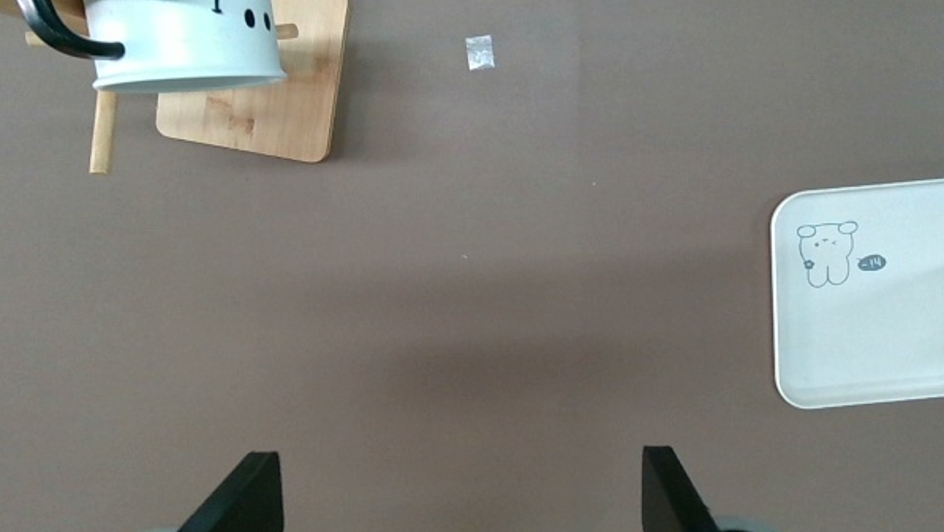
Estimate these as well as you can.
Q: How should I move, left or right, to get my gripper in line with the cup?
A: That's left.
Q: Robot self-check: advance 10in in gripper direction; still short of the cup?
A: No.
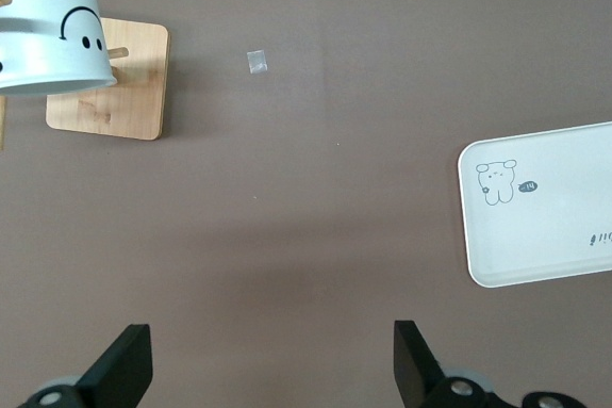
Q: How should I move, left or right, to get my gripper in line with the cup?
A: That's left.
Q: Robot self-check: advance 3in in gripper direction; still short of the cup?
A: Yes.
